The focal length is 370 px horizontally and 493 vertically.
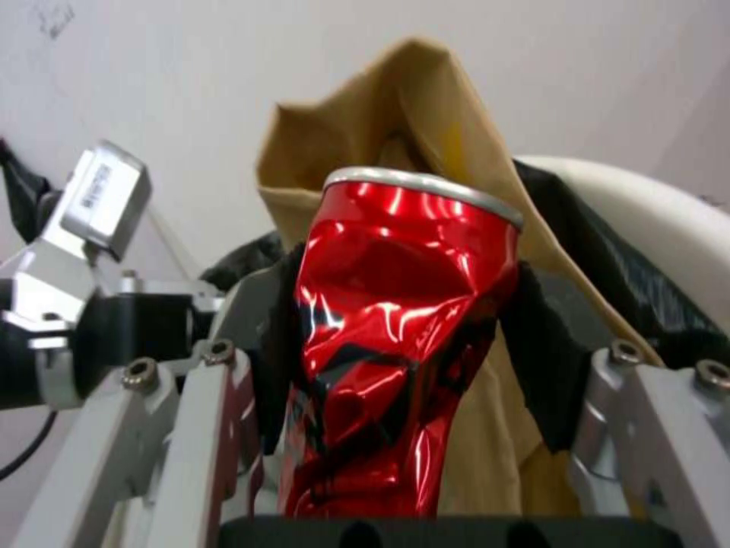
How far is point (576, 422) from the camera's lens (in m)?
0.095

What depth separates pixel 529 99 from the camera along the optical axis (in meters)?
0.455

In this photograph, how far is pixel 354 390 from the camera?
9.3 centimetres

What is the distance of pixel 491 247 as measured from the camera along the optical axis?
4.08 inches

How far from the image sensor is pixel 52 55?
2.565 feet

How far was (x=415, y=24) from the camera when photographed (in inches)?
18.56

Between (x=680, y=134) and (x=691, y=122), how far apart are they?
12 millimetres

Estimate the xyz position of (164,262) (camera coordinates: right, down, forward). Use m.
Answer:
(-0.494, -0.023, 0.906)

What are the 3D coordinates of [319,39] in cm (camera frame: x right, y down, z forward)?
(-6.7, -25.5, 53.3)

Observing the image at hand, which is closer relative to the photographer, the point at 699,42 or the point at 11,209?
the point at 699,42

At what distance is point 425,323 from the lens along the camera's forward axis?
0.097 metres

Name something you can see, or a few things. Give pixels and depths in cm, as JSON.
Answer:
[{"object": "crushed shiny red drink can", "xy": [395, 334], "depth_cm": 9.6}]

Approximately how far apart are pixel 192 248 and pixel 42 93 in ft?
1.408

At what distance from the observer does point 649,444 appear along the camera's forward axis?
7.1cm

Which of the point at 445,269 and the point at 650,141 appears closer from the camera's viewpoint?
the point at 445,269

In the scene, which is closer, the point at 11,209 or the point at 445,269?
the point at 445,269

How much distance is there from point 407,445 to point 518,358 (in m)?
0.046

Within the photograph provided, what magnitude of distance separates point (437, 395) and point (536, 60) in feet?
1.420
